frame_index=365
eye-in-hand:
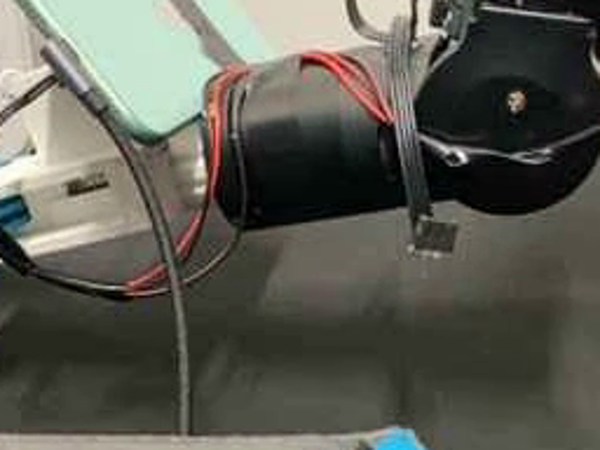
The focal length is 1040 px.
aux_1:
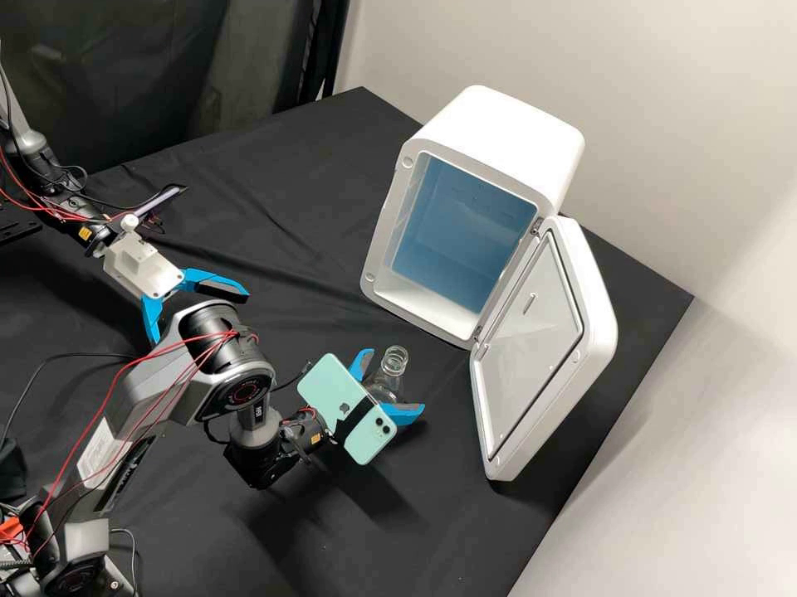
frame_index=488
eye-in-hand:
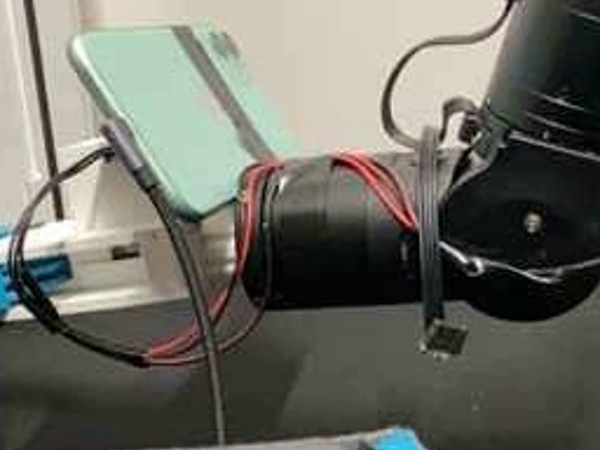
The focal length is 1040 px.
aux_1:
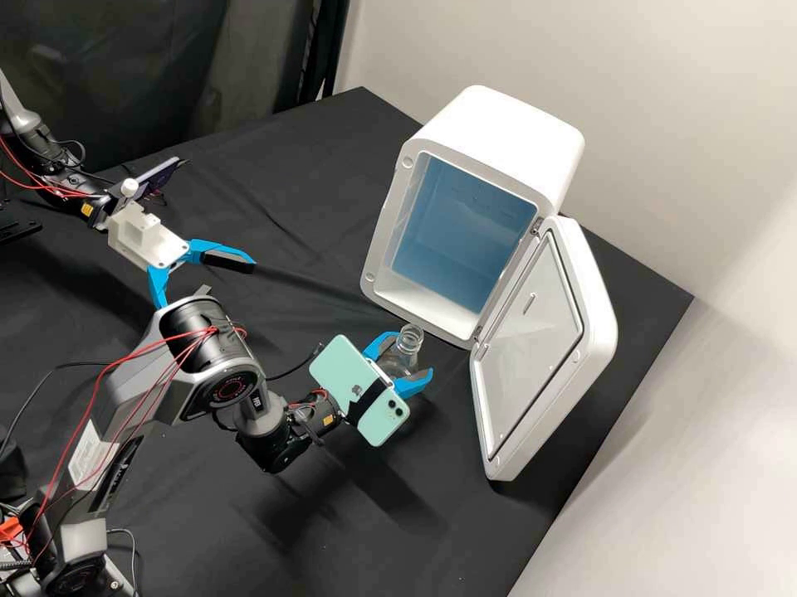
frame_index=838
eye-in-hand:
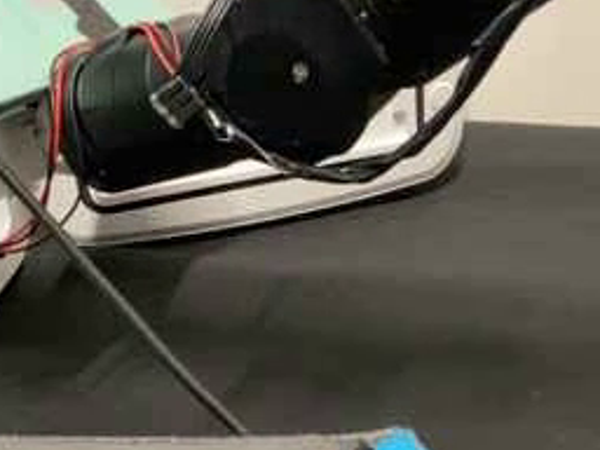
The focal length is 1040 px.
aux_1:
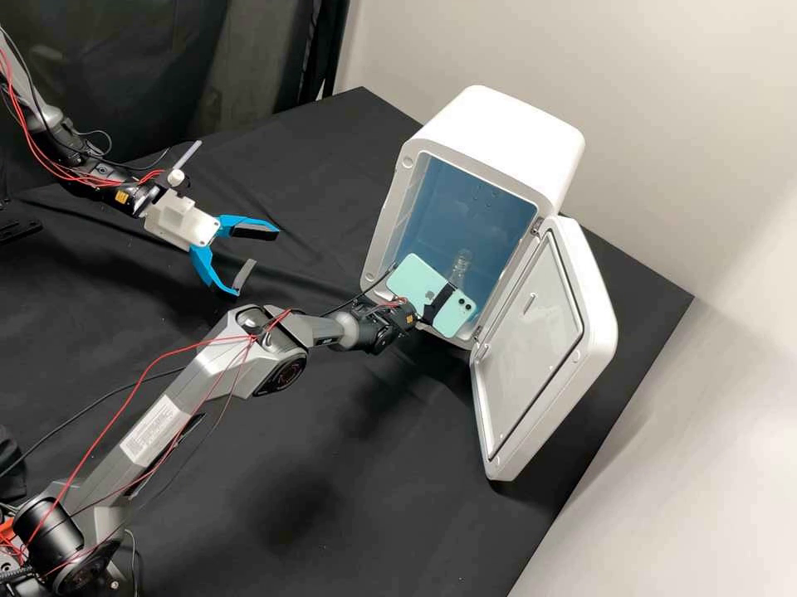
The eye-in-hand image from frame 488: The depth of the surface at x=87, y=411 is 52.6 centimeters.
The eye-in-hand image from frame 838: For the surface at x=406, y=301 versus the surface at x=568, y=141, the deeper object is the surface at x=568, y=141.
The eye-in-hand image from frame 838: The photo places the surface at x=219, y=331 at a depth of 50.6 centimeters.
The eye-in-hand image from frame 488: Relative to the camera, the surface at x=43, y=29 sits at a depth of 61.7 centimeters.
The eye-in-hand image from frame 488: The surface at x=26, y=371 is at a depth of 57.2 centimeters.
